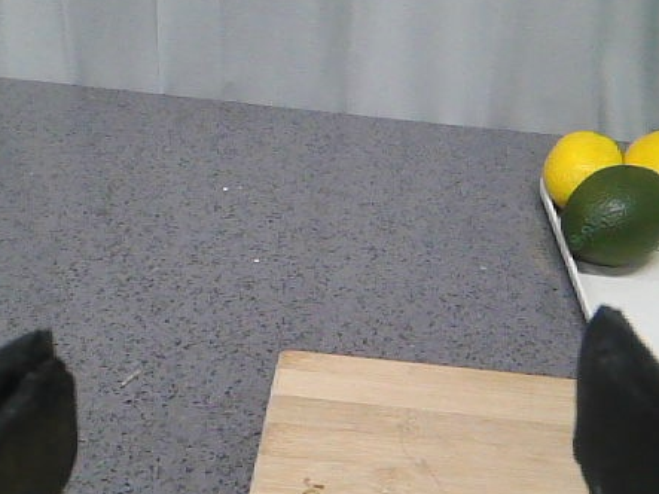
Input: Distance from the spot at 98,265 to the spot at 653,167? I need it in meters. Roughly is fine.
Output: Close to 0.40 meters.
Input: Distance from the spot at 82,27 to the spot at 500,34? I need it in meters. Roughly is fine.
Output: Close to 0.40 meters.
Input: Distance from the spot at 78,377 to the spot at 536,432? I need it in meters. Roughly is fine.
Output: Close to 0.24 meters.
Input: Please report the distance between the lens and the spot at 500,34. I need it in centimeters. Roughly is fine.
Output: The depth is 67 centimeters.
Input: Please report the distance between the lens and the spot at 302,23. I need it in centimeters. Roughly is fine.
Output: The camera is 69 centimeters from the spot at 302,23.
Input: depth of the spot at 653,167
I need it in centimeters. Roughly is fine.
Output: That's 54 centimeters.
